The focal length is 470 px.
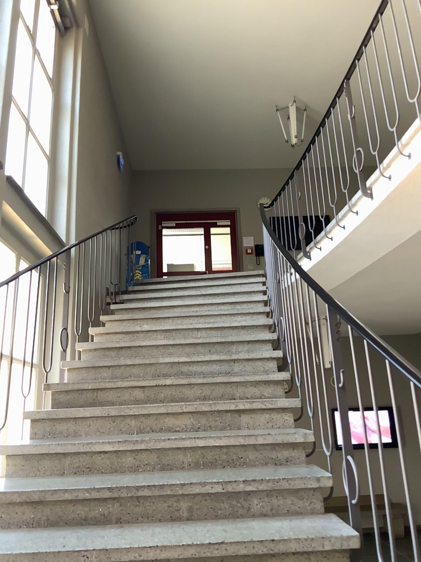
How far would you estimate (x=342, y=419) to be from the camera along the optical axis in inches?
79.1

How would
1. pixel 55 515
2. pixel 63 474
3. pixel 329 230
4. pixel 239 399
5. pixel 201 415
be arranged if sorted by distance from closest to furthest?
pixel 55 515 → pixel 63 474 → pixel 201 415 → pixel 239 399 → pixel 329 230

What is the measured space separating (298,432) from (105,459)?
99 cm

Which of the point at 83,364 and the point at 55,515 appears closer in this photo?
the point at 55,515

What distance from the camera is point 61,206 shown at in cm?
468

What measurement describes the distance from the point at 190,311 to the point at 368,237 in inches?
67.9

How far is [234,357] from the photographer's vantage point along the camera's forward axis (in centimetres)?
353

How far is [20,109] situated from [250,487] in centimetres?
300

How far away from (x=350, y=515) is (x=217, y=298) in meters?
3.03

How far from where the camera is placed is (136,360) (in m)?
3.59

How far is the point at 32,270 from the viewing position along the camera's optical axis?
305cm

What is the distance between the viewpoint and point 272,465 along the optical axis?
228 cm

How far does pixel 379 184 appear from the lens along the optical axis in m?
3.24

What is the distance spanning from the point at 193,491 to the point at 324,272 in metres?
3.17

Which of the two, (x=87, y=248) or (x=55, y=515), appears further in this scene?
(x=87, y=248)

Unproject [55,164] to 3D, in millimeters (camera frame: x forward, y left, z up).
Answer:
(4676, 1551, 1105)

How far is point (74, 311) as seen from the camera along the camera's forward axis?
374cm

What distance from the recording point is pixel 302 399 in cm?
273

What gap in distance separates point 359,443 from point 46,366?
2.09 meters

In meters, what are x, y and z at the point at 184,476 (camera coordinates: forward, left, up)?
(2.12, 0.12, -0.91)

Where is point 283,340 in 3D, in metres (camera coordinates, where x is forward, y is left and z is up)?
(3.44, -0.54, -0.48)

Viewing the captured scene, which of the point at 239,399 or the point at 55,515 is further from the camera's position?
the point at 239,399

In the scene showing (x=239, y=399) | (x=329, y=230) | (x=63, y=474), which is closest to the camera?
(x=63, y=474)
